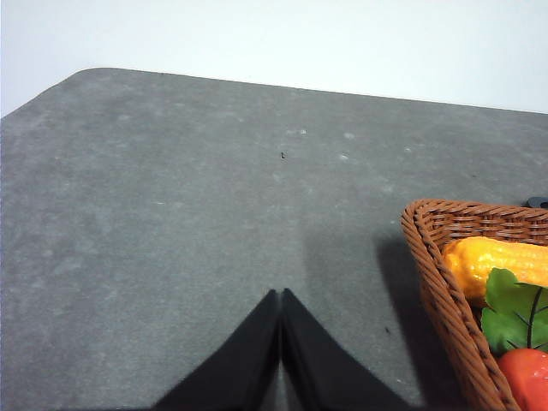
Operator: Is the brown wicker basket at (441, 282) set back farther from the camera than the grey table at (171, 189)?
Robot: No
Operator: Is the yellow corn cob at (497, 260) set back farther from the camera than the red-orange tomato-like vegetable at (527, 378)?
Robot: Yes
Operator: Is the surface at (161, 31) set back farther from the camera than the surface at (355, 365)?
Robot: Yes
